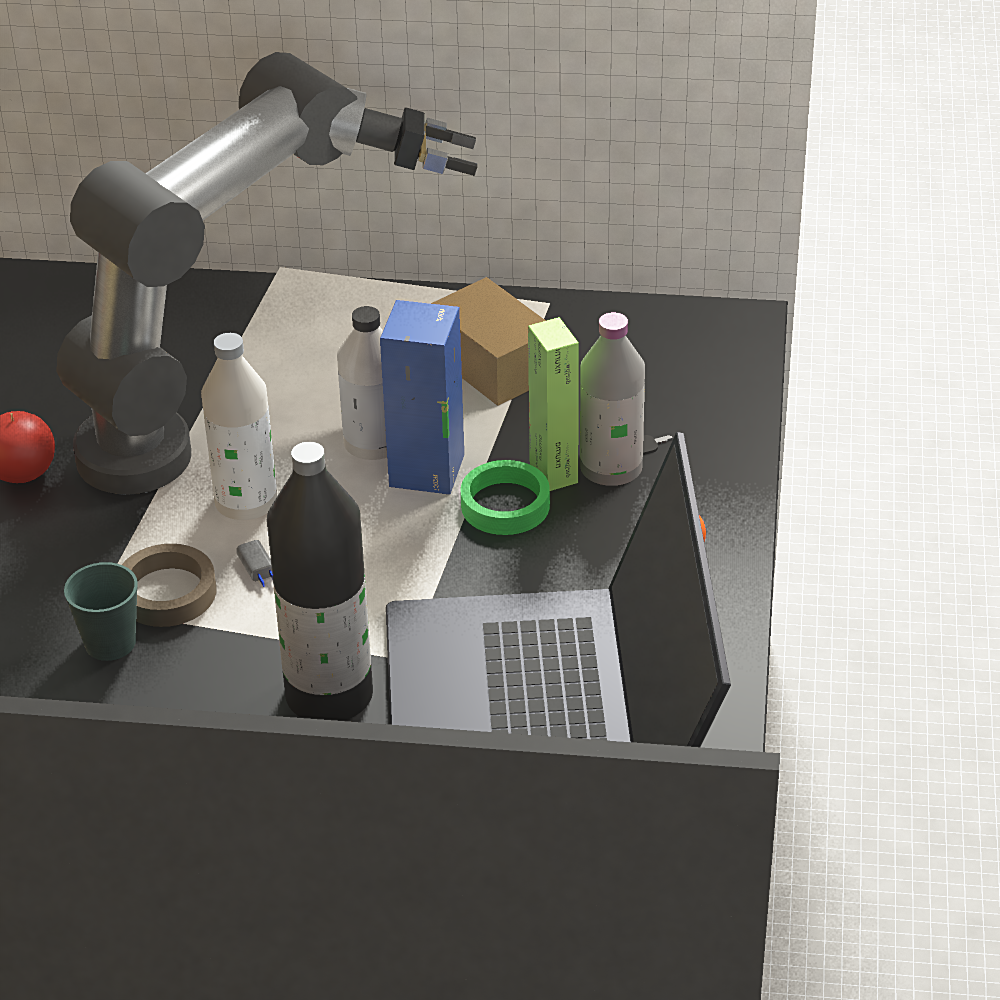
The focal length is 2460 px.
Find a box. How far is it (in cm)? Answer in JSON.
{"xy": [423, 396], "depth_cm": 260.7}
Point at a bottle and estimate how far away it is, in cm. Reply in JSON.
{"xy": [238, 434], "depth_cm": 258.7}
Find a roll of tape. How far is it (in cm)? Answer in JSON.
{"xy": [508, 518], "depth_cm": 262.4}
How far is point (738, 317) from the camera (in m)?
2.93
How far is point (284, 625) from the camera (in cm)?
236.6
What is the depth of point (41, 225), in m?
3.15
